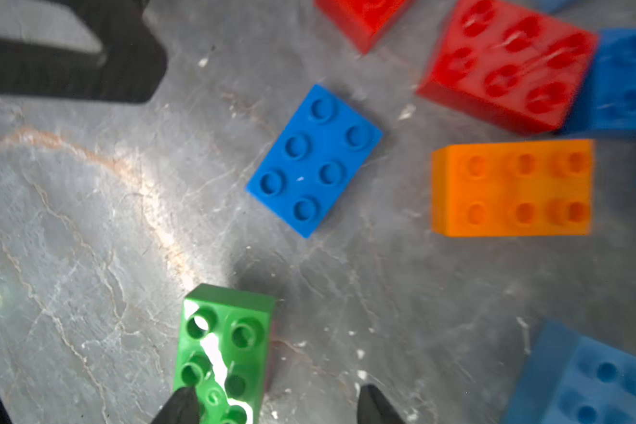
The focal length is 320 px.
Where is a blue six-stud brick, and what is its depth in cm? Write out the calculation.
Pixel: (314, 159)
Edges: (275, 213), (350, 107)
Apparent size = √((350 - 275)² + (213 - 107)²) = 130 px
Real size ≈ 4.8 cm
Distance from the camera = focal length × real size / apparent size = 320 × 4.8 / 130 = 11.8 cm
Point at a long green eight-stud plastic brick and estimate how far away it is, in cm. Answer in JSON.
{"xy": [242, 360], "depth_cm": 11.4}
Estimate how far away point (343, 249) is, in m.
0.145
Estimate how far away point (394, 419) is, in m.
0.078
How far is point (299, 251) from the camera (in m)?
0.147
